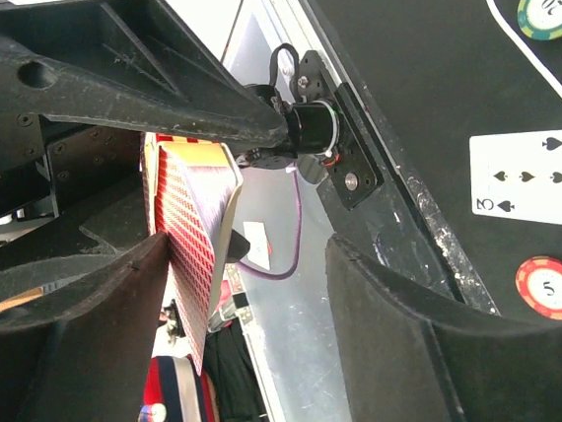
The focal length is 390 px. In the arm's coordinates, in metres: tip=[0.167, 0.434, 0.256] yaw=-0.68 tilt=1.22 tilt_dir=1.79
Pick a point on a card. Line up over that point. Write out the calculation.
Card: at (517, 168)
Spot straight below the gripper: right of the image
Error right in the image ≈ -0.040 m
Error up in the image ≈ 0.003 m
Image right, in the arm's axes = (cos(yaw), sin(yaw)) = (cos(-0.68), sin(-0.68)) = (0.778, -0.629)
Image up, in the arm's axes = (-sin(yaw), cos(yaw)) = (0.629, 0.778)
Move = error right · image right + error up · image up = -0.040 · (0.778, -0.629) + 0.003 · (0.629, 0.778) = (-0.029, 0.027) m
Goal = tip + move = (0.167, 0.434) + (-0.029, 0.027) = (0.138, 0.461) m
Length of the move = √((-0.029)² + 0.027²) = 0.040 m
Lined up already (within 0.02 m)? 0.040 ≥ 0.02, so no
